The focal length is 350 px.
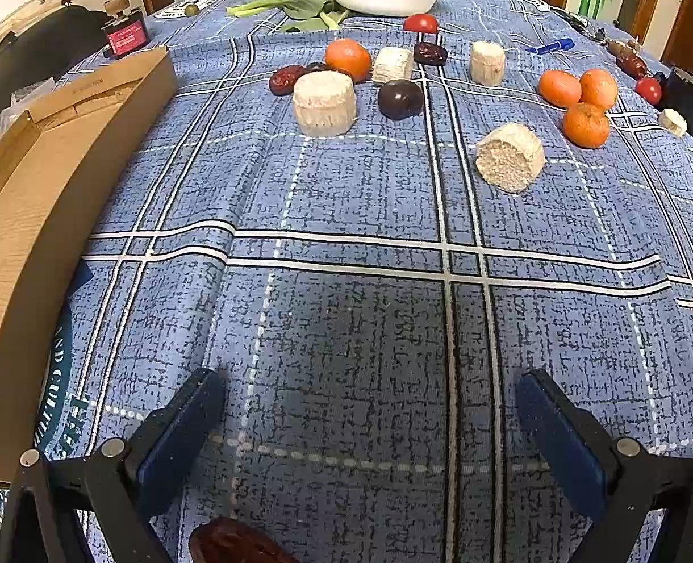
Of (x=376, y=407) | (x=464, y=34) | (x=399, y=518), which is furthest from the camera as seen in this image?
(x=464, y=34)

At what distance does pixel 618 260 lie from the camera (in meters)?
0.131

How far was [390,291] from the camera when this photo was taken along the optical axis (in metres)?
0.132

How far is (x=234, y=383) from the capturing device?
116 mm

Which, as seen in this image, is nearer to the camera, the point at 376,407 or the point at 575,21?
the point at 376,407

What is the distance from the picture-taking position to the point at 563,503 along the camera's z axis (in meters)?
0.083

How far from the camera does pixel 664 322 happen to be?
4.19 inches

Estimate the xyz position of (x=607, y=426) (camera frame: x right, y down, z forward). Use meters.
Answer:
(0.095, 0.055, 0.094)

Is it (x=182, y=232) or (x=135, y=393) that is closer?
(x=135, y=393)

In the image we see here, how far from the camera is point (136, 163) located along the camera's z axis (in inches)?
7.35

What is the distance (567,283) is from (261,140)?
6.79 inches

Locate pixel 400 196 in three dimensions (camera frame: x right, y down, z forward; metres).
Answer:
(0.025, -0.039, 0.157)

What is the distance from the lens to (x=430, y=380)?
4.46 inches

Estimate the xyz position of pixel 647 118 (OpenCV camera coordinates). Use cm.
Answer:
(25.8, -14.0, 19.2)

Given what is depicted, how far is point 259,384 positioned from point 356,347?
37 mm

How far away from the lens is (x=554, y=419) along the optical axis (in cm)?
7.6

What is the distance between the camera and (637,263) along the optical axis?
12.6cm

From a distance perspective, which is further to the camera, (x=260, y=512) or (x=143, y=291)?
(x=143, y=291)

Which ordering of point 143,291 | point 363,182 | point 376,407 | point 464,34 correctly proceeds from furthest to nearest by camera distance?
point 464,34 → point 363,182 → point 143,291 → point 376,407

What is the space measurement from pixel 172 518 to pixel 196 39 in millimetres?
440

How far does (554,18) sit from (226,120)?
0.469 metres

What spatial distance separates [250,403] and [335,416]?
0.030 metres

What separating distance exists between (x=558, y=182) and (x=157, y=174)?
0.229 metres
